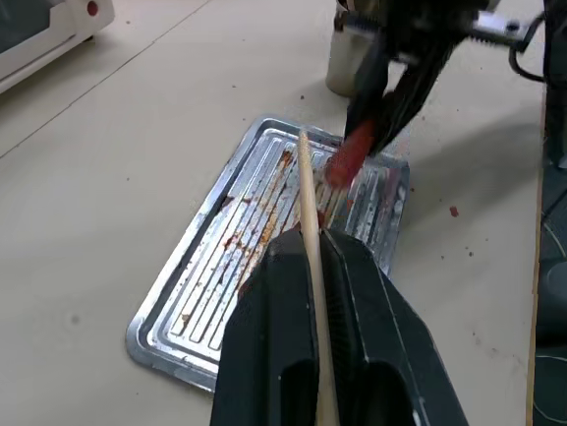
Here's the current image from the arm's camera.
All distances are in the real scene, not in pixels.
Q1. What is the distance between the point at [429, 176] and the point at [74, 282], measured point to point?
A1. approx. 286 mm

Q2. Distance from the point at [527, 264] to the point at [513, 248]?
A2. approx. 15 mm

Q3. What distance is the point at [74, 282] from the camera at?
A3. approx. 251 mm

Q4. Is the point at [72, 356] more distant from the camera than 310 mm? (Y/N)
A4. N

Q5. Using depth, how far is the point at [72, 356] from the point at [311, 412]?
A5. approx. 214 mm

Q6. Give me the range from the camera to the point at [182, 356].
A6. approx. 228 mm

Q7. I'd like the distance from the camera to the point at [311, 412].
A7. approx. 61 mm

Q8. Find the distance between the point at [429, 176] and the camera.
A8. approx. 334 mm

